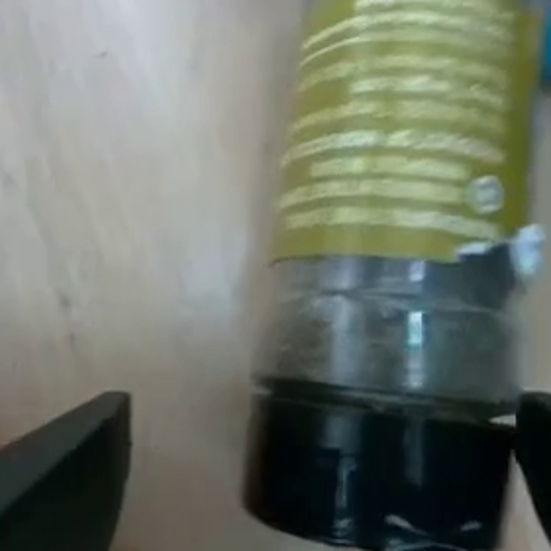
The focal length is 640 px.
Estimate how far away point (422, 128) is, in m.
0.100
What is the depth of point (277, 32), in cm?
13.8
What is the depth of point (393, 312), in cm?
9.6
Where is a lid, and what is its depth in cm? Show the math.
Pixel: (379, 479)
Endpoints: (250, 458), (505, 487)
Apparent span = √((505 - 250)² + (487 - 458)²) = 257 px
True span ≈ 4.0 cm
Distance from the camera = focal length · true span / apparent span = 640 · 4.0 / 257 = 10.0 cm
